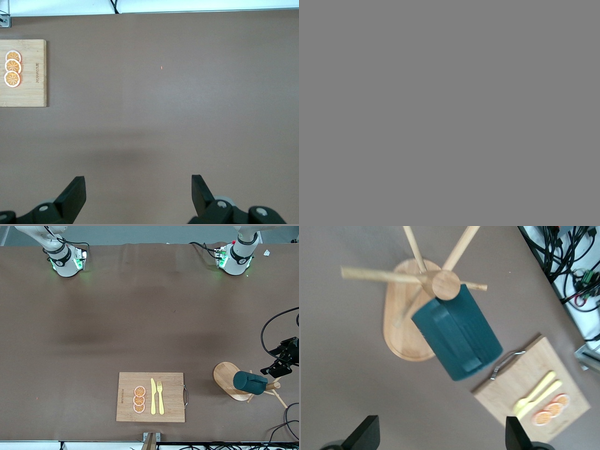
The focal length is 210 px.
Input: Which one is less deep in the scene, the cup at (457, 337) or the spot at pixel (529, 407)?
Output: I'd say the cup at (457, 337).
Input: In terms of depth, which comes first from the camera: the spot at pixel (461, 261) or the spot at pixel (500, 397)?
Output: The spot at pixel (461, 261) is nearer.
Input: If I'm looking through this camera, how far away is the spot at pixel (443, 394)? Roughly is fine.
Output: Maybe 54 centimeters.
Input: I'd like the distance from the camera to the spot at pixel (545, 278). Roughly is fine.
Output: Its depth is about 51 centimeters.
